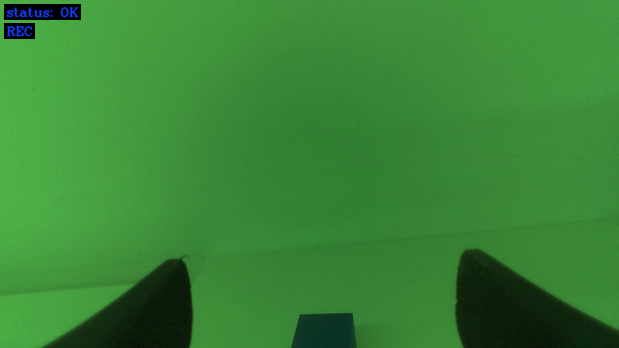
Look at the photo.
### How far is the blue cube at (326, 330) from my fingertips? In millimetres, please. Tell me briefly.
About 284mm.

